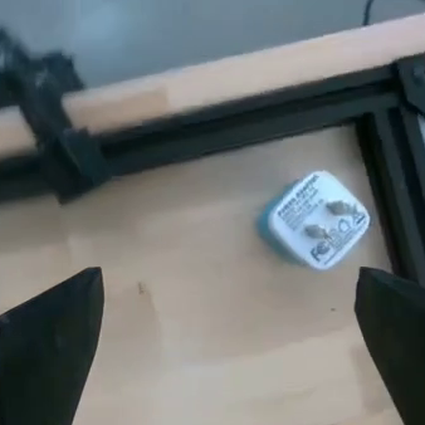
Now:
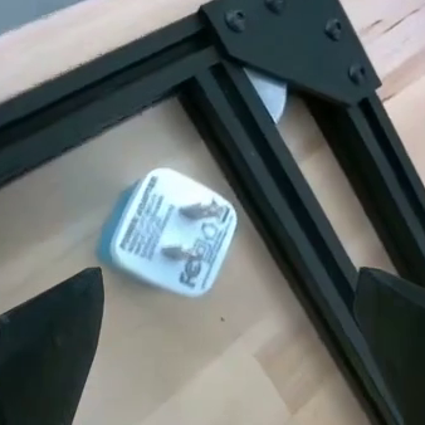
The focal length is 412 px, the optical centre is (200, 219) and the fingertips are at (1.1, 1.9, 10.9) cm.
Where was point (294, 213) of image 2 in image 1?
[423, 242]
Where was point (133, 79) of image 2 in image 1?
[320, 105]
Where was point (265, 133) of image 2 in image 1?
[419, 172]
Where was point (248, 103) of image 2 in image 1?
[411, 144]
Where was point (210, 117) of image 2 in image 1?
[375, 147]
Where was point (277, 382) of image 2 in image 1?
[362, 380]
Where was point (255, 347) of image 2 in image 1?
[353, 341]
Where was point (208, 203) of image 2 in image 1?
[350, 205]
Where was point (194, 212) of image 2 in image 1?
[337, 208]
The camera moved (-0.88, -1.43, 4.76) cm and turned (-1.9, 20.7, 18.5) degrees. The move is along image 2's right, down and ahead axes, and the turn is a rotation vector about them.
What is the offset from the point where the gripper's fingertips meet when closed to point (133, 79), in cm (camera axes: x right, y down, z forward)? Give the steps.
Match in image 1: (320, 105)
Lens distortion: small
Corrected for the turn = (320, 105) rotated by (1.9, -20.7, -18.5) degrees = (127, 85)
Parallax in x = 127 - 133 = -6 px, too small to triangulate
Estimated depth ≈ 14.0 cm
Right of the camera = (x - centre x) × depth / focal length = (133 - 200) × 14.0 / 412 = -2.3 cm
Down from the camera = (y - centre y) × depth / focal length = (79 - 219) × 14.0 / 412 = -4.8 cm
From the fingertips = (right, down, depth) - fingertips = (-2.3, -4.8, 14.0) - (1.1, 1.9, 10.9) = (-3.4, -6.7, 3.1) cm
Is that point where the fingertips would close? no
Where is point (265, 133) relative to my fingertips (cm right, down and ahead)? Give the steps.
Match in image 1: (419, 172)
Lens distortion: small
Corrected for the turn = (419, 172) rotated by (1.9, -20.7, -18.5) degrees = (231, 126)
Parallax in x = 231 - 265 = -34 px
Pixels from centre = 231 - 200 = 31 px
Depth = (focal length × move right - pixels from centre × move ahead) / parallax = (412 × (-0.88) - 31 × 4.76) / (-34) = (-362.56 - 147.56) / (-34) = -510.12 / (-34) = 15.0 cm
Right of the camera = (x - centre x) × depth / focal length = (265 - 200) × 15.0 / 412 = 2.4 cm
Down from the camera = (y - centre y) × depth / focal length = (133 - 219) × 15.0 / 412 = -3.1 cm
From the fingertips = (right, down, depth) - fingertips = (2.4, -3.1, 15.0) - (1.1, 1.9, 10.9) = (1.3, -5.0, 4.1) cm
Is that point where the fingertips would close? no
